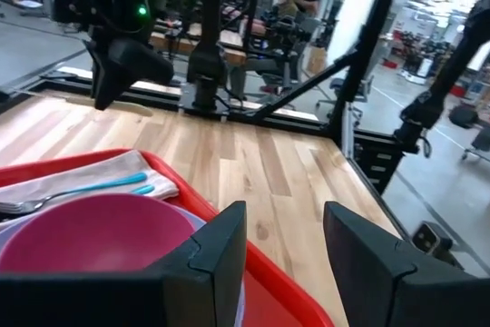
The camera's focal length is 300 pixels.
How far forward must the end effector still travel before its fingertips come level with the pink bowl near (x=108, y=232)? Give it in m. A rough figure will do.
0.17

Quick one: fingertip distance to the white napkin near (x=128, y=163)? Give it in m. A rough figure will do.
0.44

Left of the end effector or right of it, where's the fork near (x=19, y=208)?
left

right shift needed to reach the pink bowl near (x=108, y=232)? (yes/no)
no

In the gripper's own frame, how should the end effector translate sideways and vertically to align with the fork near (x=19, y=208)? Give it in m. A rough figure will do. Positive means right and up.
(-0.30, -0.11)

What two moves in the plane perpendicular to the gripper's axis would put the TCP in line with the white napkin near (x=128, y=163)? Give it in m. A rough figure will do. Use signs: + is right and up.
(-0.23, -0.10)

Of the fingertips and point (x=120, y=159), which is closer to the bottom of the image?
the fingertips

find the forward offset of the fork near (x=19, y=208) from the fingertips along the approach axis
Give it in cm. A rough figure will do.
22

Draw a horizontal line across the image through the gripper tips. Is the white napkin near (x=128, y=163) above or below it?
above

